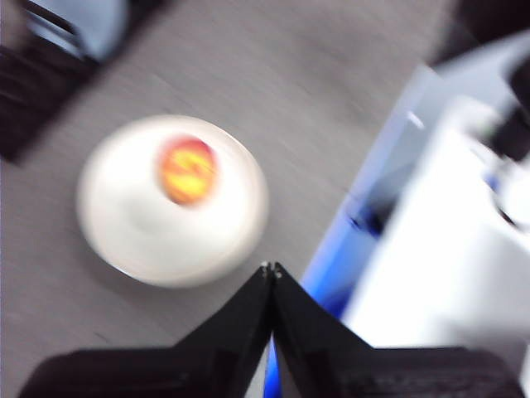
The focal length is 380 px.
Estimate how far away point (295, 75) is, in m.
0.541
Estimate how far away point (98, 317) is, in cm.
40.2
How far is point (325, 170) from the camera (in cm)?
48.1
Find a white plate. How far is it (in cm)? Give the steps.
Position in the image: (172, 201)
Edge pixels: (77, 200), (267, 200)
Apparent size = 267 - 77 = 190 px
Physical size ≈ 22.9 cm
Distance from the camera = focal length * physical size / apparent size = 380 * 22.9 / 190 = 45.8 cm
